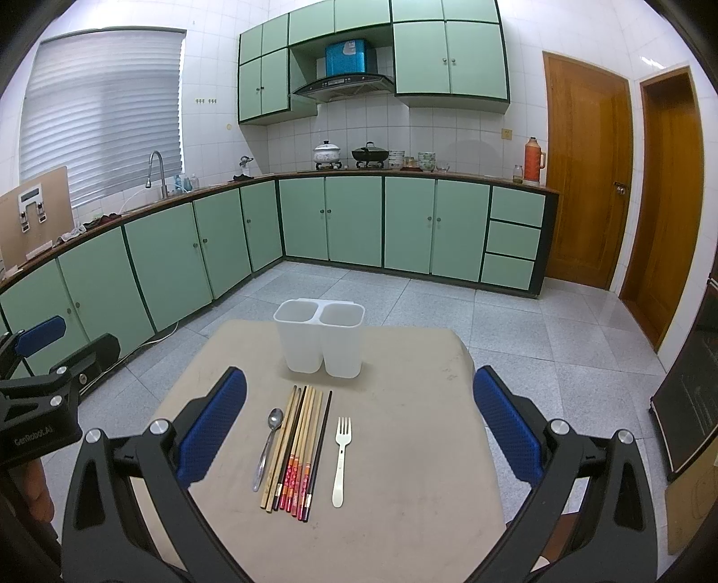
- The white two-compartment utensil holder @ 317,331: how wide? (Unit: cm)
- Approx. 14 centimetres.
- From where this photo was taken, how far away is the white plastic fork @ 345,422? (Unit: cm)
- Approx. 41 centimetres.
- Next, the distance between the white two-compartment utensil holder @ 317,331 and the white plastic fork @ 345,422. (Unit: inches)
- Approx. 6 inches.
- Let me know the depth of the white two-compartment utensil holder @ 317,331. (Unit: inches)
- Approx. 18 inches.
